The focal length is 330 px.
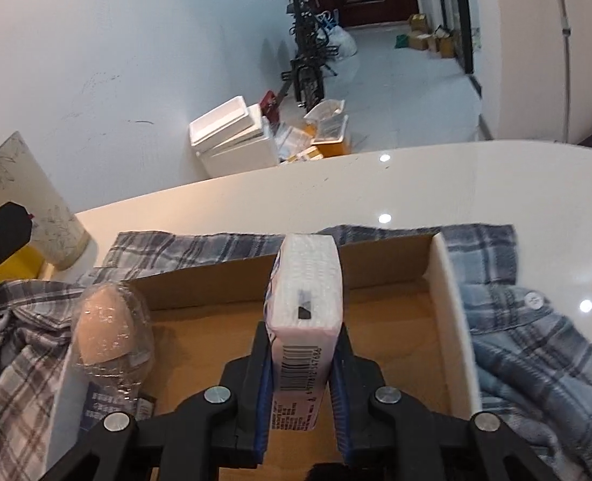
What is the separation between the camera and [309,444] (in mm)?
144

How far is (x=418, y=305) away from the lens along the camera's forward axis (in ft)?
0.557

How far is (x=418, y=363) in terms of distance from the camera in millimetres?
152

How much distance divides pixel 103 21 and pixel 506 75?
143.9 cm

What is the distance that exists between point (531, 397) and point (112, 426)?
0.536 feet

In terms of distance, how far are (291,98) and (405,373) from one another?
2.135m

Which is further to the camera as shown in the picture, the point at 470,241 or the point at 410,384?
the point at 470,241

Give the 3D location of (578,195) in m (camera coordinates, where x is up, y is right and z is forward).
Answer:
(0.039, 0.236, 0.199)

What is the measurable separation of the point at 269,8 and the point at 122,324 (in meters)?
2.607

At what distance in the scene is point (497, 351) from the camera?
5.38 inches

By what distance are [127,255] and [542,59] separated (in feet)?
4.514

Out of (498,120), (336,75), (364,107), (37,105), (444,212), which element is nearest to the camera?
(444,212)

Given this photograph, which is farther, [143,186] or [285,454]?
[143,186]

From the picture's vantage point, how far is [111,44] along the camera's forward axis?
826mm

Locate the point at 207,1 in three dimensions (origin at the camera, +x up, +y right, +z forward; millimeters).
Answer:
(1218, -449, 1321)

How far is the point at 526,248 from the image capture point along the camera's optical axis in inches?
7.44

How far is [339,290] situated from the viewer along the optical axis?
0.099 metres

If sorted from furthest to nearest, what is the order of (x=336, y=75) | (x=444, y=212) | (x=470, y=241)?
1. (x=336, y=75)
2. (x=444, y=212)
3. (x=470, y=241)

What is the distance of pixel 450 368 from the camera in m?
0.134

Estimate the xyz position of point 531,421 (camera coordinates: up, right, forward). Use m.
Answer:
(-0.081, 0.107, 0.104)

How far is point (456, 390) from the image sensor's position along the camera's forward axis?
12.2 cm

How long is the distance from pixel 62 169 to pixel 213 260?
29.69 inches

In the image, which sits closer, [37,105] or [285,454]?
[285,454]
